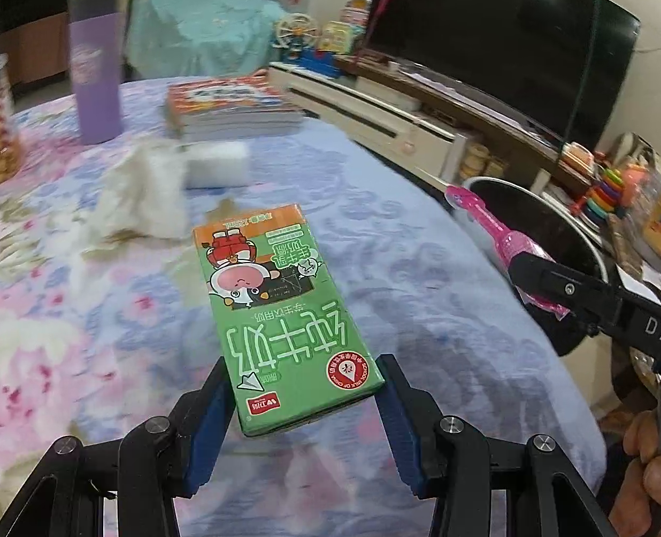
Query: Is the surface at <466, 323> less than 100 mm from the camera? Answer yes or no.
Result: No.
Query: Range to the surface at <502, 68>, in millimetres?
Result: 1059 mm.
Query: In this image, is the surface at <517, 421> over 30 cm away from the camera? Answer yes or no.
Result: No.
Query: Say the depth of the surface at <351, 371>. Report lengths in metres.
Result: 0.10 m.
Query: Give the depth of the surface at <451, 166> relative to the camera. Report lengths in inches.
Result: 50 in.
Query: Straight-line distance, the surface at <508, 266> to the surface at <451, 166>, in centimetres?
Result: 127 cm.
